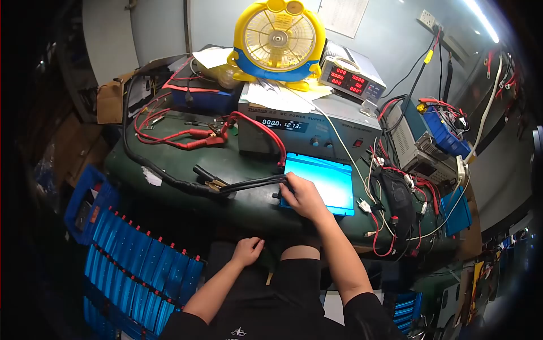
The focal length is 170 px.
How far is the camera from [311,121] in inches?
18.08

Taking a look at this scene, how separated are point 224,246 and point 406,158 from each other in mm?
882

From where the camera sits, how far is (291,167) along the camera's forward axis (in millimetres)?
539

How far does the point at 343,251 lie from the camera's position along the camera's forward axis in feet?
1.131

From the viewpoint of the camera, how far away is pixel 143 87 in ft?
2.098

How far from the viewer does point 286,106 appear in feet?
1.363

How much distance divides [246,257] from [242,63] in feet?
1.879

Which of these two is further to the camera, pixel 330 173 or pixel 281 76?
pixel 330 173

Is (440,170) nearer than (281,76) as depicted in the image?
No

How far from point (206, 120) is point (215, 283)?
1.955 feet

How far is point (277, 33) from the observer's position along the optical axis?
1.091ft

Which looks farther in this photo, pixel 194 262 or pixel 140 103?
pixel 140 103

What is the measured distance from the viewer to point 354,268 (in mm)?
325

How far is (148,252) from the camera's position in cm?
55.6

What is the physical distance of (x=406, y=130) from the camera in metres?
0.678

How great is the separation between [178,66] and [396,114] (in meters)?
1.275

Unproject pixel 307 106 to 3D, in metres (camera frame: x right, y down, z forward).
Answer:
(0.072, -0.168, 0.432)

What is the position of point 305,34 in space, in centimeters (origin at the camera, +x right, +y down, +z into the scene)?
(8.3, -43.3, 42.0)

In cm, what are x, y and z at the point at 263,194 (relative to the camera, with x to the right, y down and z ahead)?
(-4.7, 7.1, 51.3)

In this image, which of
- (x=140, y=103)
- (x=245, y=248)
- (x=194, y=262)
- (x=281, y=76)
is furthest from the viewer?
(x=140, y=103)

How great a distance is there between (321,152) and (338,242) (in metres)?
0.305

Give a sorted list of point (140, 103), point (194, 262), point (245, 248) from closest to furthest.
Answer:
1. point (245, 248)
2. point (194, 262)
3. point (140, 103)

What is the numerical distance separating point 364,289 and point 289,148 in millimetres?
461
